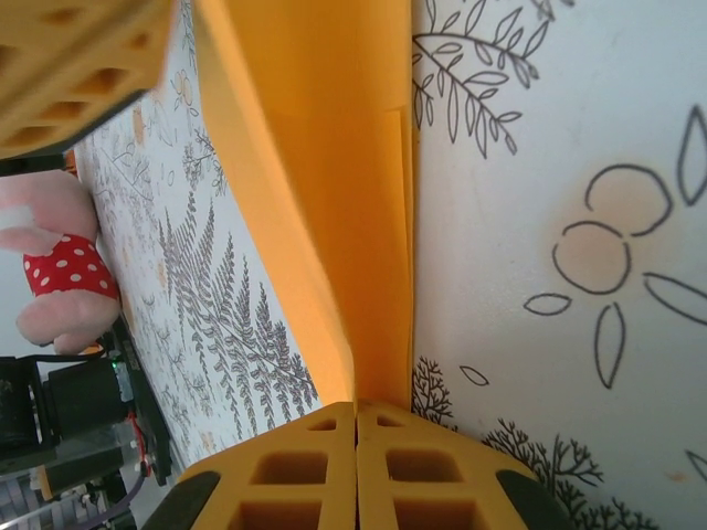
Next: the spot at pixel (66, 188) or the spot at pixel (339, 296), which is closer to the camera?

It's the spot at pixel (339, 296).

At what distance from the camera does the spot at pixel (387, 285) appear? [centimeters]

Roughly 8.1 centimeters.

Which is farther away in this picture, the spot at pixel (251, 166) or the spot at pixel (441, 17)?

It's the spot at pixel (251, 166).

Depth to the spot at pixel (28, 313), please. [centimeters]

Roughly 35.6 centimeters.

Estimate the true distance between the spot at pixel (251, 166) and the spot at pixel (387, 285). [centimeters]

Somewhere around 5.9 centimeters.

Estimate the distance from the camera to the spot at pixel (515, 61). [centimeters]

Close to 5.7 centimeters.

